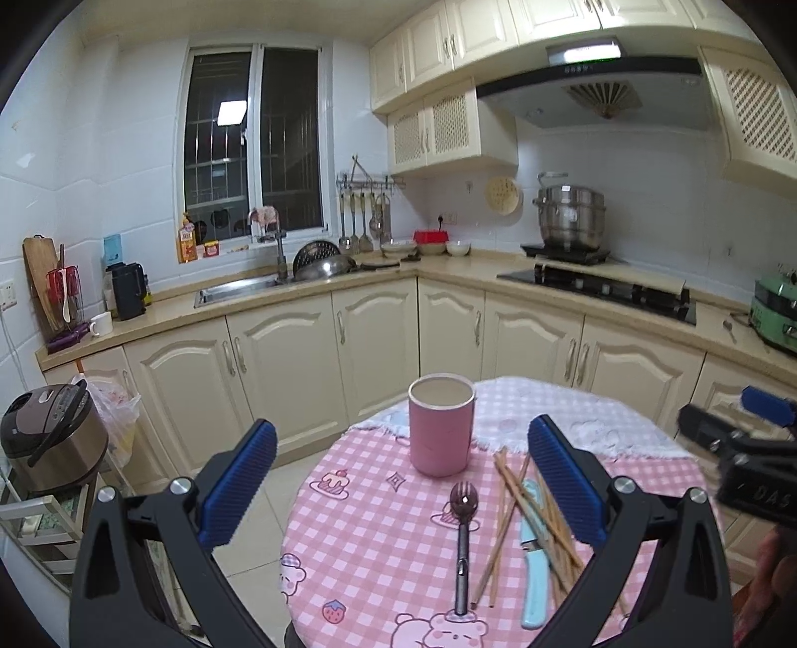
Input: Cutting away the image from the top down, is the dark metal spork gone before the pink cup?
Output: no
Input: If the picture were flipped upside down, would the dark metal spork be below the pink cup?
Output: no
